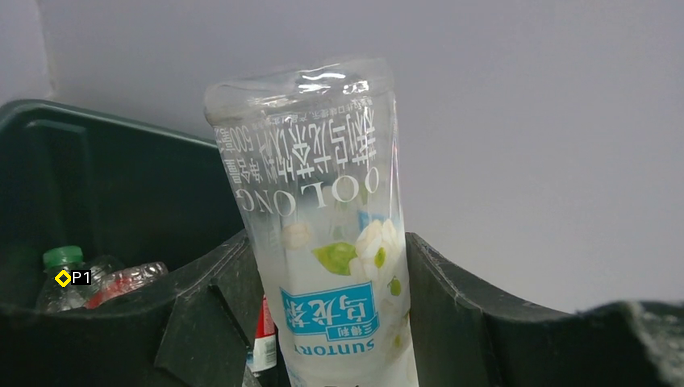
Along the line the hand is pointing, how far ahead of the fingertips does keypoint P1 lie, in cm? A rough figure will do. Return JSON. {"result_cm": 8}
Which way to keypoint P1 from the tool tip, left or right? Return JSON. {"result": "left"}
